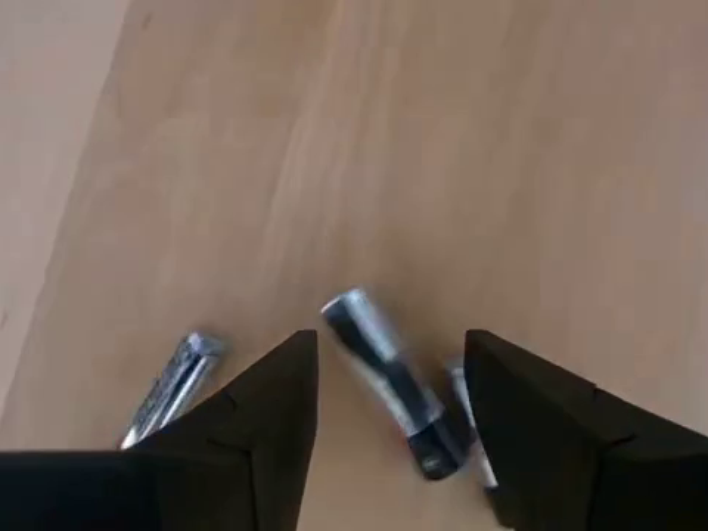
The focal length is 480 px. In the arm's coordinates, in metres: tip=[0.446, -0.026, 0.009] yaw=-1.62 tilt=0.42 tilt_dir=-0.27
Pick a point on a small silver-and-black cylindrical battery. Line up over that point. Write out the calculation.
Small silver-and-black cylindrical battery: at (387, 385)
Where the gripper would land: (399, 353)
Gap right in the picture ≈ -0.003 m
Gap up in the picture ≈ -0.007 m
Picture right, in the arm's axes = (cos(yaw), sin(yaw)) = (cos(-1.62), sin(-1.62)) = (-0.049, -0.999)
Picture up, in the arm's axes = (-sin(yaw), cos(yaw)) = (0.999, -0.049)
Move = gap right × picture right + gap up × picture up = -0.003 × (-0.049, -0.999) + (-0.007) × (0.999, -0.049) = (-0.007, 0.003) m
New position = tip + move = (0.446, -0.026) + (-0.007, 0.003) = (0.439, -0.023) m
Length of the move = √((-0.007)² + 0.003²) = 0.008 m
Lined up already (within 0.02 m)? 0.008 < 0.02, so yes
